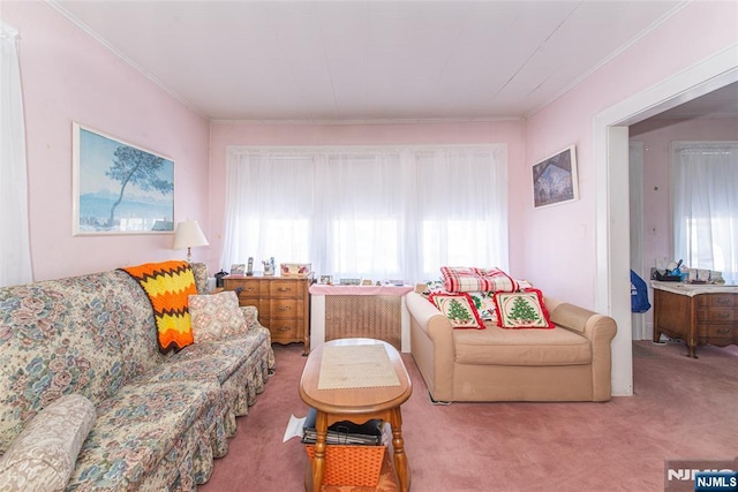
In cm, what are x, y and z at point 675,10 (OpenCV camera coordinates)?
(189, -145, 182)

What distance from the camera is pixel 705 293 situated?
3.00 meters

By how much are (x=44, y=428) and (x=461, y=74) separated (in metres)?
3.28

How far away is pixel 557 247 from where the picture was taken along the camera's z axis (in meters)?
2.95

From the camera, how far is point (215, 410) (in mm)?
1658

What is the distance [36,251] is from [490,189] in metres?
3.91

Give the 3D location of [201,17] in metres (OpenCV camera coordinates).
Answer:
(-1.07, -1.46, 1.88)

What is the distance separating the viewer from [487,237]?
3.53m

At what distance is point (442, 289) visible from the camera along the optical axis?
2.88 metres

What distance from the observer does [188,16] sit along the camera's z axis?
6.17 feet

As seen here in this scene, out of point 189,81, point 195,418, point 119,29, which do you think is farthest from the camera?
point 189,81

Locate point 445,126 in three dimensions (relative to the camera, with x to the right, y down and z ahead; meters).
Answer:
(0.92, -1.44, 3.54)

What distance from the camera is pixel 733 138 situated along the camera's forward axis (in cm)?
346

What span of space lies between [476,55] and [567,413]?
9.03 feet

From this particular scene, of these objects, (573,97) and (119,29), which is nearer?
(119,29)

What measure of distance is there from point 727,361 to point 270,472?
4.29m

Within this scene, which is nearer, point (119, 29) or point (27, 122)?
point (27, 122)

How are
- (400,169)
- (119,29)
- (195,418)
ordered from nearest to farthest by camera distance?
(195,418)
(119,29)
(400,169)

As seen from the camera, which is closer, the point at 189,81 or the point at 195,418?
the point at 195,418

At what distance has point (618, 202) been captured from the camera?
2342 millimetres

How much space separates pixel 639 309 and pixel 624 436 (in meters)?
2.06

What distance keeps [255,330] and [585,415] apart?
2548 mm

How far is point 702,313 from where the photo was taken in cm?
303
